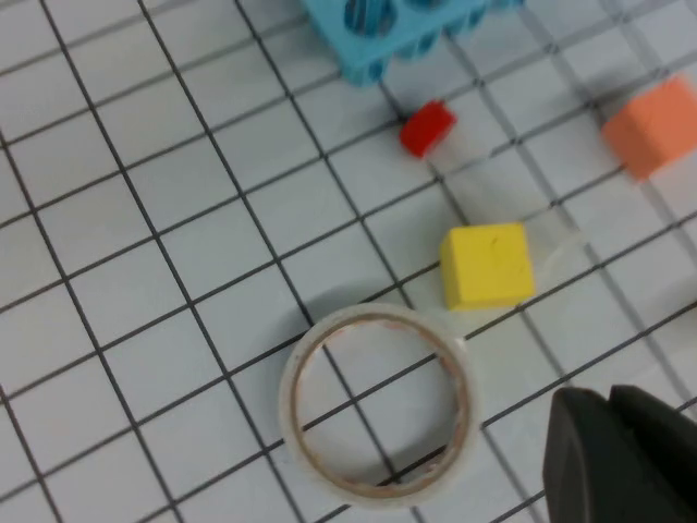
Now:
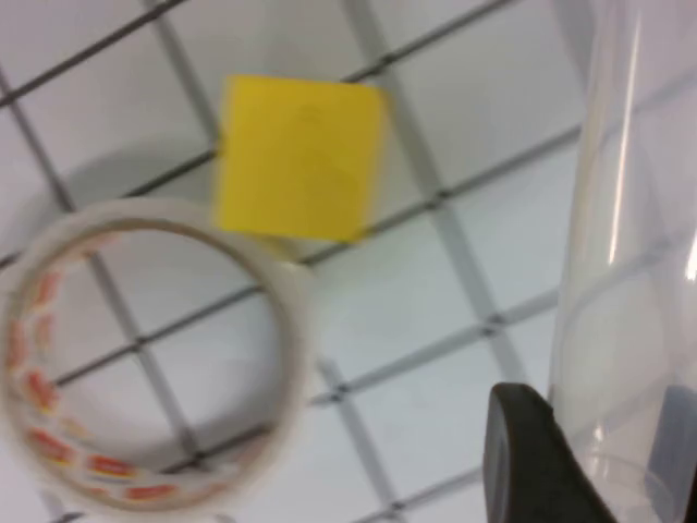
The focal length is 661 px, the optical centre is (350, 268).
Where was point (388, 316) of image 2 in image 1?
[506, 372]
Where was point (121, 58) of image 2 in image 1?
[344, 235]
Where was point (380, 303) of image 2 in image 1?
[501, 365]
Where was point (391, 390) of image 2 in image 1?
[513, 419]
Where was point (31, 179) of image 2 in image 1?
[289, 303]
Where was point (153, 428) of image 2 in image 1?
[367, 456]
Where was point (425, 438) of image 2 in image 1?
[538, 449]
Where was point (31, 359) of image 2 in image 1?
[297, 408]
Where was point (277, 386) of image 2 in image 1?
[444, 421]
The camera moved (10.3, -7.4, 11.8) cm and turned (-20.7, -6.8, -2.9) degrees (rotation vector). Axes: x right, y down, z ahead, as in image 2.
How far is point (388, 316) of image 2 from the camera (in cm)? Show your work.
Match in image 1: (506, 372)
Lens distortion: small
Corrected for the turn = (506, 372) rotated by (20.7, 6.8, 2.9) degrees = (594, 140)
Shift in x = 594 - 388 = 206 px
Pixels from centre = 594 - 350 = 244 px
Depth = (focal length * move right - pixels from centre * move ahead) / shift = (661 * 10.3 - 244 * 11.8) / 206 = (6808.3 - 2879.2) / 206 = 3929.1 / 206 = 19.1 cm
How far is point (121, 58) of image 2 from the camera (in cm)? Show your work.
Match in image 1: (344, 235)
Lens distortion: small
Corrected for the turn = (344, 235) rotated by (20.7, 6.8, 2.9) degrees = (435, -20)
Shift in x = 435 - 121 = 314 px
Pixels from centre = 435 - 350 = 85 px
Depth = (focal length * move right - pixels from centre * move ahead) / shift = (661 * 10.3 - 85 * 11.8) / 314 = (6808.3 - 1003) / 314 = 5805.3 / 314 = 18.5 cm
